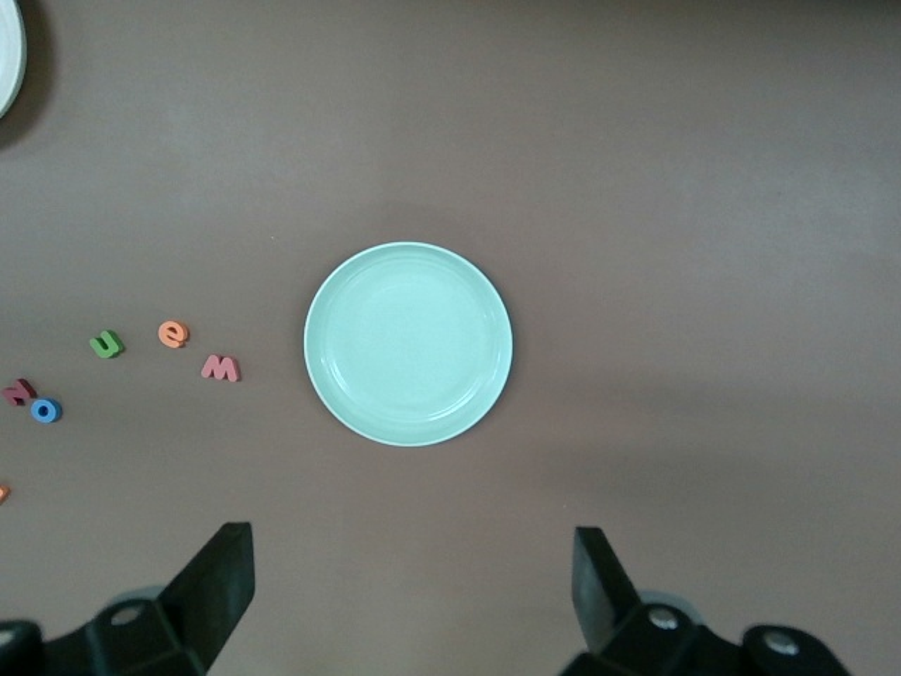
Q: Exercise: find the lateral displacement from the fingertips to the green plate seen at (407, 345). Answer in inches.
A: 1.2 left
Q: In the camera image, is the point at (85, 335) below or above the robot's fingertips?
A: above
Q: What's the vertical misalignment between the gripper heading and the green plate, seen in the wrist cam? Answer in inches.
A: 0.4 up
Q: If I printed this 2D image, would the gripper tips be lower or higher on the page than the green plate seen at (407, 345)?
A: lower
